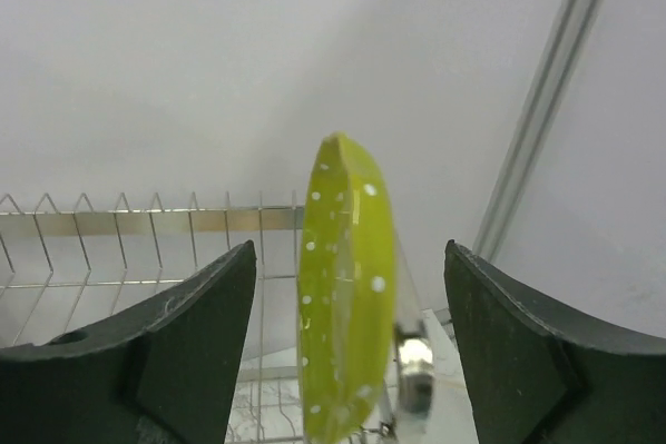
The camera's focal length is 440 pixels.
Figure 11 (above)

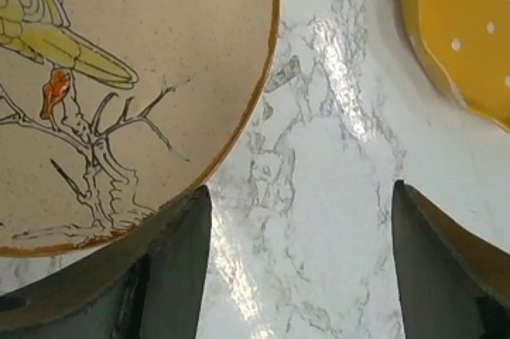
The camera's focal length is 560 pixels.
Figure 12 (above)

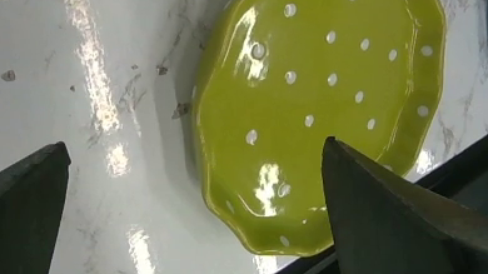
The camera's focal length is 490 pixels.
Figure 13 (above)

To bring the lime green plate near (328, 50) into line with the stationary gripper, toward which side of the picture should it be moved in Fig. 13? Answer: Left.
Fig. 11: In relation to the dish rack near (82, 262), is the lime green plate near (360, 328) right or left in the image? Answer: Right.
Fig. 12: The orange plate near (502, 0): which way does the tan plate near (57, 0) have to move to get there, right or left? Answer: Right.
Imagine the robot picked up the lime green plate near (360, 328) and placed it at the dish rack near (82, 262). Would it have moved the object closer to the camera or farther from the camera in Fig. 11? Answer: Farther.
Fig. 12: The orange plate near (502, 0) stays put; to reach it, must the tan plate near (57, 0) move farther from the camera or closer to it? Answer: Farther.
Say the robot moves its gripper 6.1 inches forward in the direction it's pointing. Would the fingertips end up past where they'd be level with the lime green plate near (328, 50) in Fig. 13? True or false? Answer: True.
